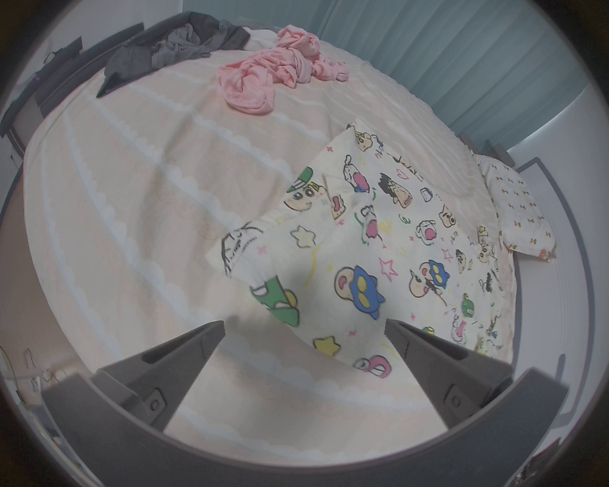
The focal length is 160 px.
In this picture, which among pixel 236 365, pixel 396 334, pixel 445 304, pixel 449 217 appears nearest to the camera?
pixel 396 334

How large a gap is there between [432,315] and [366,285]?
0.11 meters

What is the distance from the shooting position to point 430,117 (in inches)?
21.38

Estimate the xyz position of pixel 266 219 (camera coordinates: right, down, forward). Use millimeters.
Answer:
(-30, -19, 129)

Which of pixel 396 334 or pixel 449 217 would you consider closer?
pixel 396 334

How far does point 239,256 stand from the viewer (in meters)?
0.10

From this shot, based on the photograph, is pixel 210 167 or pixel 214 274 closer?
pixel 214 274

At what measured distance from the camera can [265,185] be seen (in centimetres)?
15.4

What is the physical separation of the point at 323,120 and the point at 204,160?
173 millimetres

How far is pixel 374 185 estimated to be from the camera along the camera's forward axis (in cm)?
18.4

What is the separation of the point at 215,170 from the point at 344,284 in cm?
16.0

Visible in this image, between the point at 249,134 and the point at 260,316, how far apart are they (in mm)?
195

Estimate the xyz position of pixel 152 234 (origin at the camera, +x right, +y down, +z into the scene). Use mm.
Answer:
(-127, -7, 108)

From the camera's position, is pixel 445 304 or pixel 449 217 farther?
pixel 449 217

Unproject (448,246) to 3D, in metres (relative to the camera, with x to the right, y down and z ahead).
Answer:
(0.239, 0.005, 0.216)

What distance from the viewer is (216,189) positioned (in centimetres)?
13.9

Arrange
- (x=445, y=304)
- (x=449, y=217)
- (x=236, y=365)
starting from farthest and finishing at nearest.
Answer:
(x=449, y=217) → (x=445, y=304) → (x=236, y=365)

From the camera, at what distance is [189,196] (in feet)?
0.42

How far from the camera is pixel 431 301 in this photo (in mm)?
161

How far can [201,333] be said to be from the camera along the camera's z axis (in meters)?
0.07

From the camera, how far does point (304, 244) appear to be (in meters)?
0.13

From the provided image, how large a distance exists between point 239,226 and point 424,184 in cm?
28.5

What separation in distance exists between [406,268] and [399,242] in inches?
1.24
